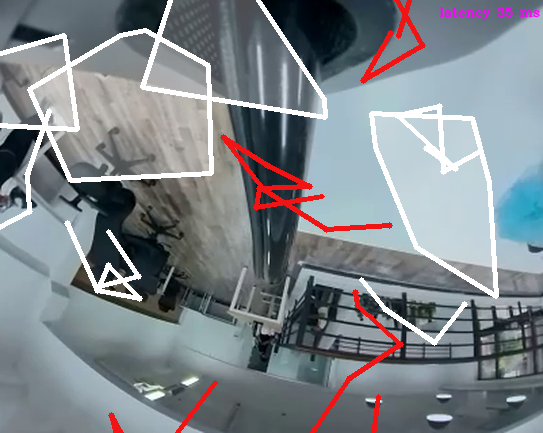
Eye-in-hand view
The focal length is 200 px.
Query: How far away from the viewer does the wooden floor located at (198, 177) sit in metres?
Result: roughly 1.65 metres
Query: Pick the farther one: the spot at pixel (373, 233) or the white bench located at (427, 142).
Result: the spot at pixel (373, 233)
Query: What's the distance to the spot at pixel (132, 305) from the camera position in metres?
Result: roughly 4.12 metres
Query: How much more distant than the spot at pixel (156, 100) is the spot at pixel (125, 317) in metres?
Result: roughly 2.84 metres
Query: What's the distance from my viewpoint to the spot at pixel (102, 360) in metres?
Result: roughly 3.22 metres
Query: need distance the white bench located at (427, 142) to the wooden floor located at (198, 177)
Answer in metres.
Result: roughly 1.66 metres
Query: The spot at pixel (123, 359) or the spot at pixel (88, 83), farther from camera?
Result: the spot at pixel (123, 359)
